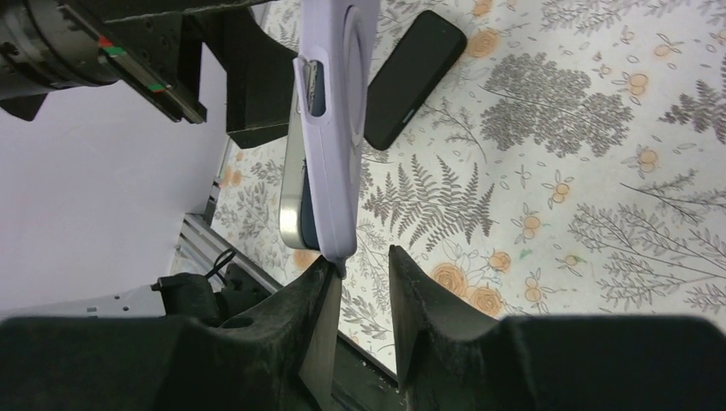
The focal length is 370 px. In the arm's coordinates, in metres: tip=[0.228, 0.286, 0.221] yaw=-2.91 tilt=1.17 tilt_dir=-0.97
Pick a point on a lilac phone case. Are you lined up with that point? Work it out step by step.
Lilac phone case: pixel (339, 20)
Going straight down, the gripper lands at: (532, 261)
Offset right in the image ≈ 0.021 m (measured parallel to the ground, though from here the point appears left of the landing spot)
Offset up in the image ≈ 0.074 m
Image right, in the arm's axes = (cos(yaw), sin(yaw)) = (cos(-2.91), sin(-2.91)) = (-0.973, -0.230)
Image up, in the arm's axes = (-sin(yaw), cos(yaw)) = (0.230, -0.973)
Move = offset right × image right + offset up × image up = 0.021 × (-0.973, -0.230) + 0.074 × (0.230, -0.973) = (-0.003, -0.077) m
New position = tip + move = (0.228, 0.286) + (-0.003, -0.077) = (0.225, 0.209) m
Distance to move = √((-0.003)² + (-0.077)²) = 0.077 m
Lined up (within 0.02 m)? 0.077 ≥ 0.02, so no
